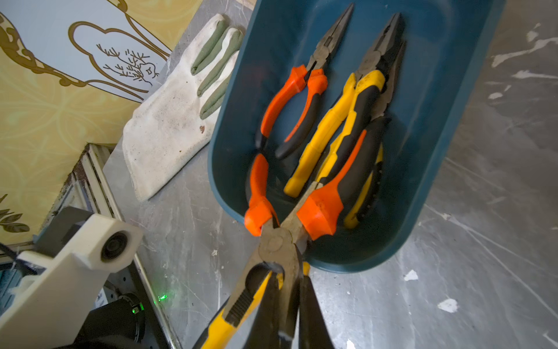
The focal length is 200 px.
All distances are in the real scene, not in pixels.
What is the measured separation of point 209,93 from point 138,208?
20.2cm

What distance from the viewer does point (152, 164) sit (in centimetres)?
28.7

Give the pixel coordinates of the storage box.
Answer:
[422, 121]

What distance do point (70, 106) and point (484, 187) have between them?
21.28 inches

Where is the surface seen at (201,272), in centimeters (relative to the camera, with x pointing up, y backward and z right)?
(-11.3, -24.5, -10.4)

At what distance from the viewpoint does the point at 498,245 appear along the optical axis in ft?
0.466

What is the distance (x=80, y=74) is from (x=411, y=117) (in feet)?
1.487

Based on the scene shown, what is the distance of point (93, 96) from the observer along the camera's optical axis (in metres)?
0.328

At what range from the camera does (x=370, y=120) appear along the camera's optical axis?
0.528 feet

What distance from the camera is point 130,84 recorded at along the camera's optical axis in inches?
13.73

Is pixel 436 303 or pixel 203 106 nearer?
pixel 436 303

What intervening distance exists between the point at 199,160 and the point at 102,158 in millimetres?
259

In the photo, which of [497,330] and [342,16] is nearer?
[497,330]

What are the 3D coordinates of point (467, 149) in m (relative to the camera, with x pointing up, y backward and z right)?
(0.019, -0.154, 0.144)

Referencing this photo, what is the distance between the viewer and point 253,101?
0.630 ft

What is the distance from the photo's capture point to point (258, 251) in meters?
0.107

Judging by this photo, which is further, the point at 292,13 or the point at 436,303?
the point at 292,13

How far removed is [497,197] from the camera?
0.145m
